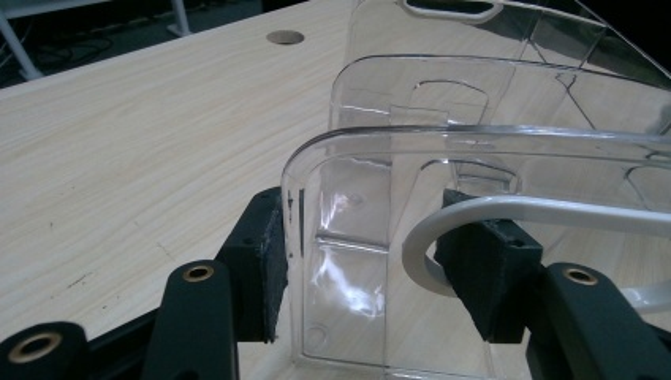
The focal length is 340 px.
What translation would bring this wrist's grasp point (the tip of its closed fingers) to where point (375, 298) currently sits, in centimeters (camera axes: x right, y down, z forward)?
(1.3, 5.4, 8.3)

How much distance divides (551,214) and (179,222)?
0.711 ft

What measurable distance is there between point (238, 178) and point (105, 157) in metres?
0.11

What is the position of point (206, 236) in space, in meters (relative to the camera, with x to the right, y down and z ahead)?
(-0.084, 0.030, 0.223)

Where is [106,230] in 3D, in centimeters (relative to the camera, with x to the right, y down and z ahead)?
(-14.9, 2.6, 22.2)

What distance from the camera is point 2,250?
0.21m

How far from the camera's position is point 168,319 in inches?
2.17

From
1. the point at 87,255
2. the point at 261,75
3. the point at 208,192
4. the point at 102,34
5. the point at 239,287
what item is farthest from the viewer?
the point at 102,34

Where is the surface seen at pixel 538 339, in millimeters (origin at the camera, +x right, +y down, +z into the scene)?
(41, 30, 68)

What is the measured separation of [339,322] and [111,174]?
202 mm

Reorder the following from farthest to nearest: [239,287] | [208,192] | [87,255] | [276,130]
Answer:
[276,130], [208,192], [87,255], [239,287]

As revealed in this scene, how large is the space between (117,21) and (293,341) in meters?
2.39

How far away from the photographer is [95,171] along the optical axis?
10.16 inches

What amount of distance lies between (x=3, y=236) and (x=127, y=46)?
197.0 centimetres

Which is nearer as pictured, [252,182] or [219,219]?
[219,219]

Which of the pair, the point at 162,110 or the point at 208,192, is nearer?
the point at 208,192

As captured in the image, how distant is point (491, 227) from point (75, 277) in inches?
8.87

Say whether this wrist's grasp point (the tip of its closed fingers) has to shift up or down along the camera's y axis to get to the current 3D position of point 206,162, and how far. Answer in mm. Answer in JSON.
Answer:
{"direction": "up", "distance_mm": 30}

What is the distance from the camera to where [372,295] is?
0.20 metres

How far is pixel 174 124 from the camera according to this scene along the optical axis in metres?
0.31

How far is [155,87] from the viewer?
34.5 centimetres

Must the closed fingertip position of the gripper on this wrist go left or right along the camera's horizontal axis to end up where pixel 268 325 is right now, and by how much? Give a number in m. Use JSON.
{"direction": "left", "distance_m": 0.025}

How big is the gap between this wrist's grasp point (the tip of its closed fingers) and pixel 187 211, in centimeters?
16.7

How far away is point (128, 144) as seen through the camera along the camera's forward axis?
28.2 centimetres

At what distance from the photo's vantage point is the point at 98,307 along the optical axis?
0.19 m

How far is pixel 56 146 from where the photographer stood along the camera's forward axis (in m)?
0.28
